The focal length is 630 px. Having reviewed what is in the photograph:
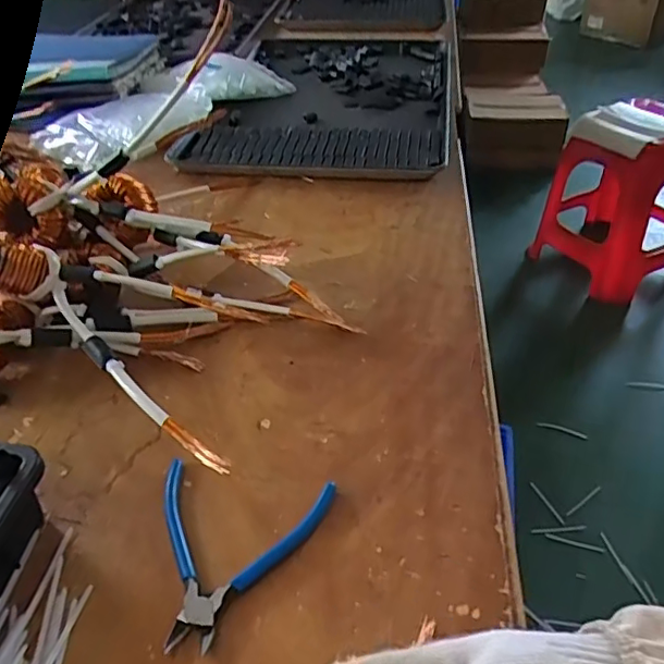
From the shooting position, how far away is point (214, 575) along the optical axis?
42.3 cm

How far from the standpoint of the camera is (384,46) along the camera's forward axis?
1229mm

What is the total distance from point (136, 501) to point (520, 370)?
122.7 centimetres

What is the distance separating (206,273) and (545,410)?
1031mm

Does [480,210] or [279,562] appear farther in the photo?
[480,210]

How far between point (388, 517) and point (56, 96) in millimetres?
883

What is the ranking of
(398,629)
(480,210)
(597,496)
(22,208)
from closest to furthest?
(398,629)
(22,208)
(597,496)
(480,210)

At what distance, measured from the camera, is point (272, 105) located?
3.517 feet

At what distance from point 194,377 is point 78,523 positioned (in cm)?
16.0

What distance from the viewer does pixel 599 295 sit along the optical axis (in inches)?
73.04

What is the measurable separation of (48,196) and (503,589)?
53.8cm

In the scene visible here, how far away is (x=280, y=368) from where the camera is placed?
0.58 m

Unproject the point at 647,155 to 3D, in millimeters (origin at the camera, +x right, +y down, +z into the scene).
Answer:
(854, -479, 1696)

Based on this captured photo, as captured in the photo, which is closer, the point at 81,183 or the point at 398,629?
the point at 398,629

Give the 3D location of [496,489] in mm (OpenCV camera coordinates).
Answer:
(125, 120, 477)

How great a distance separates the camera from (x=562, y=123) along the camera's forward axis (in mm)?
2238

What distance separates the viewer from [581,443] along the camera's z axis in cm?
142.1

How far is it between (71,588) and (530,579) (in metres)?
0.98

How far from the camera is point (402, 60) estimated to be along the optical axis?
117.2 cm

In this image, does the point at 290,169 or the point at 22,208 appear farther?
the point at 290,169

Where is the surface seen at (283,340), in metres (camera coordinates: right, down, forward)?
(-0.047, 0.008, 0.606)

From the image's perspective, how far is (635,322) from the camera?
5.741 feet

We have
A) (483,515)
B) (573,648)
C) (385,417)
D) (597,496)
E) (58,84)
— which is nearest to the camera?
(573,648)
